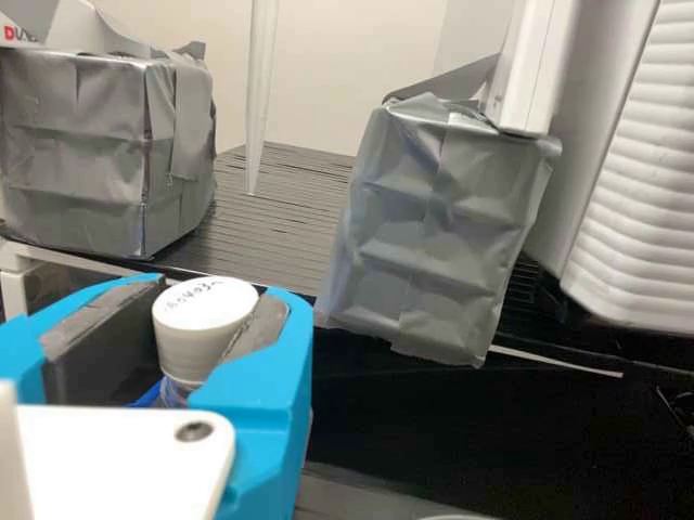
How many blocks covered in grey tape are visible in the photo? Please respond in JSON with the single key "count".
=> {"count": 2}
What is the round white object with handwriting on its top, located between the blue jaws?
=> It is the cap of a small container.
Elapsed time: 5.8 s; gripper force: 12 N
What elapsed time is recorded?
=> The recorded elapsed time is 5.8 s.
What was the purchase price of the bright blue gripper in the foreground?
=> The purchase price of the blue gripper cannot be determined from the photo.
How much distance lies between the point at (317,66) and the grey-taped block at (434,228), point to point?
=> About 57.0 cm
